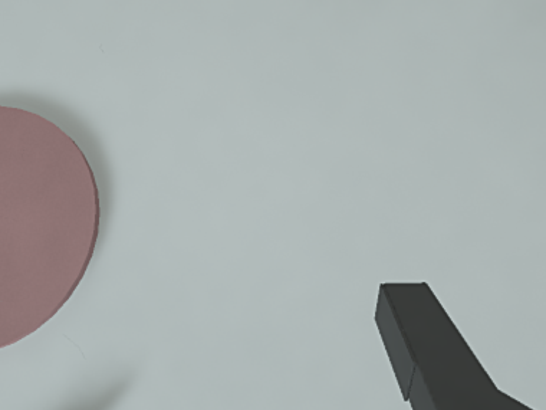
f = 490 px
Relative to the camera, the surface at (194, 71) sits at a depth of 19 cm.
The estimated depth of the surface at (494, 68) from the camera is 18 cm.
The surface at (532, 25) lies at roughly 19 cm from the camera.
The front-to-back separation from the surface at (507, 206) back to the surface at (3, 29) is 3 cm.
